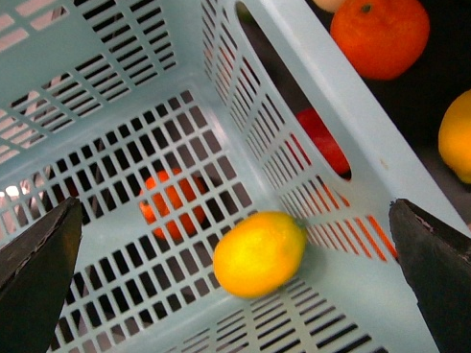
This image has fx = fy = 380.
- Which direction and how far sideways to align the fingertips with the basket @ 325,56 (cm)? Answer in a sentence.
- The left-right offset of the basket @ 325,56 with respect to the end effector is 4.3 centimetres right.
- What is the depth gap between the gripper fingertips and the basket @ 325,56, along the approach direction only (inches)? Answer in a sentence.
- Ignoring sideways offset, the basket @ 325,56 is ahead of the fingertips along the approach axis by 3.0 inches.
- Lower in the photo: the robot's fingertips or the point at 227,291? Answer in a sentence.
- The point at 227,291 is lower in the photo.
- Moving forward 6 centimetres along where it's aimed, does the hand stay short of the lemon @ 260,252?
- Yep
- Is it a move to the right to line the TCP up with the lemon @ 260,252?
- Yep
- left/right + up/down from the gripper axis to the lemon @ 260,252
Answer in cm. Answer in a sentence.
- Aligning the claw with the lemon @ 260,252 in the end effector's frame takes 3.6 centimetres right and 15.1 centimetres down.
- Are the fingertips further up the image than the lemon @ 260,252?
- Yep.
